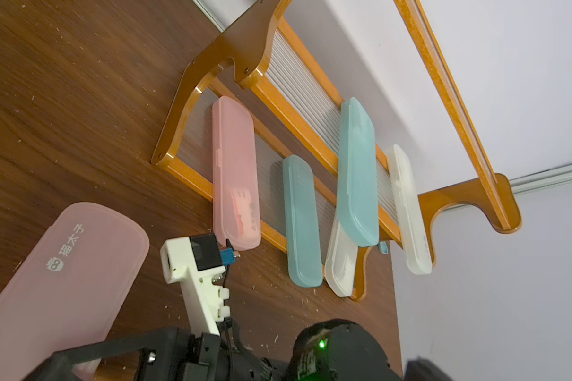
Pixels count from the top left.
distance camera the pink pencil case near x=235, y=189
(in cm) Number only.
43.8
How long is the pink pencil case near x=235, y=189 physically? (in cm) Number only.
21.8
